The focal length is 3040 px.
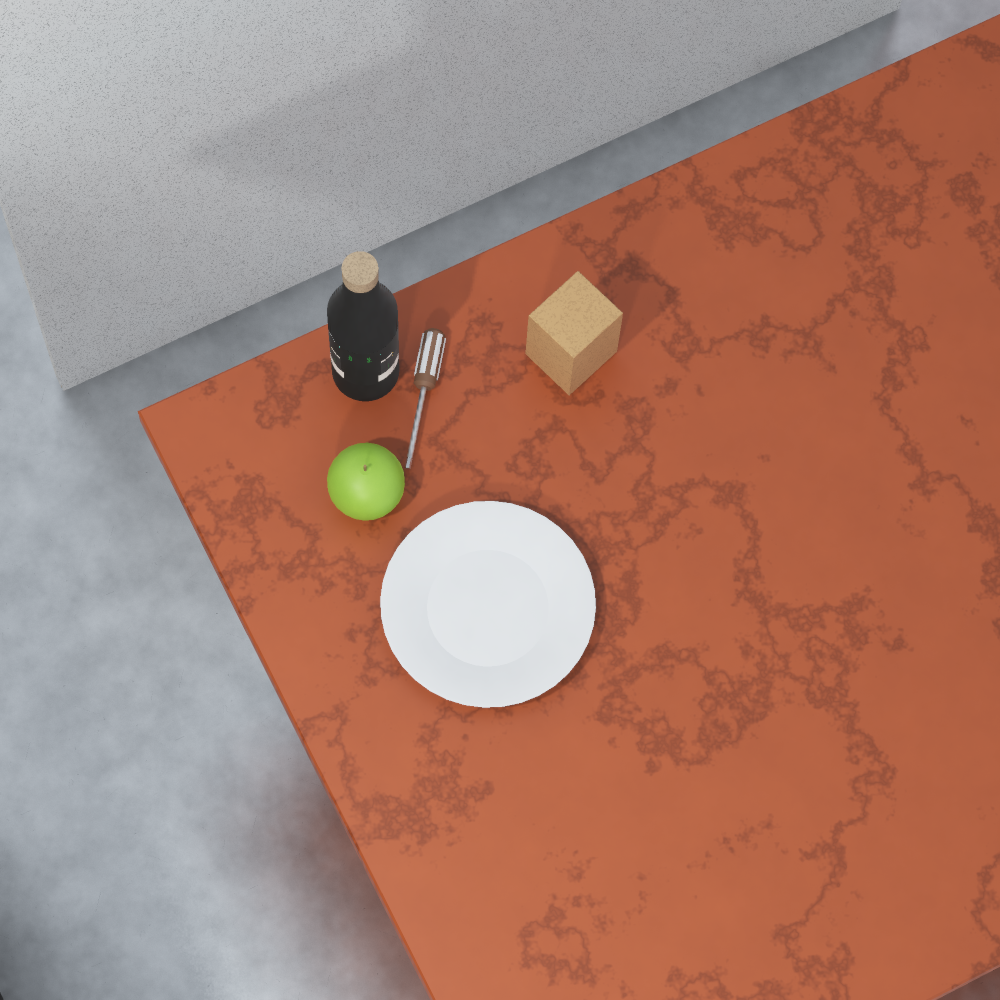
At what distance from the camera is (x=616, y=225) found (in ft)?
9.033

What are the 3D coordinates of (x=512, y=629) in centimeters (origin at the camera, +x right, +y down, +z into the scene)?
(1.1, 11.2, 262.6)

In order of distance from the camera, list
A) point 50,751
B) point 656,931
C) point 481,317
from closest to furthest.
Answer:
point 656,931 < point 481,317 < point 50,751

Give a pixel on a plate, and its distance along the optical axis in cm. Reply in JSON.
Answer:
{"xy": [488, 604], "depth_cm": 263.2}

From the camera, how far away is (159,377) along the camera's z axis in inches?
138.08

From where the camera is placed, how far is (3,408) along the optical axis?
349.1 cm

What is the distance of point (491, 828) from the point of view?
8.444 ft

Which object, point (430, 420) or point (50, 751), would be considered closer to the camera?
point (430, 420)

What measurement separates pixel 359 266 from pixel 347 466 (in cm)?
20.6

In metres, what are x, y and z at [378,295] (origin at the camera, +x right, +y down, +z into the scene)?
(-0.101, -0.170, 2.525)

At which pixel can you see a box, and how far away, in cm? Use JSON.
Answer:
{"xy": [573, 332], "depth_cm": 261.9}

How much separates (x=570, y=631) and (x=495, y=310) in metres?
0.309

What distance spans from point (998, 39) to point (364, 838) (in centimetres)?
95.1

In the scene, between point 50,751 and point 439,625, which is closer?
point 439,625

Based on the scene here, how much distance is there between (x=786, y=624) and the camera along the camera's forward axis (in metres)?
2.637

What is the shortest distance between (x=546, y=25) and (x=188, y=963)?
1079mm

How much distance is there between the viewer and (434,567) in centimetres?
263.9

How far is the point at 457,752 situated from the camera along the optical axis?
259.4 centimetres

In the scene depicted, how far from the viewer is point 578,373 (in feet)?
8.744
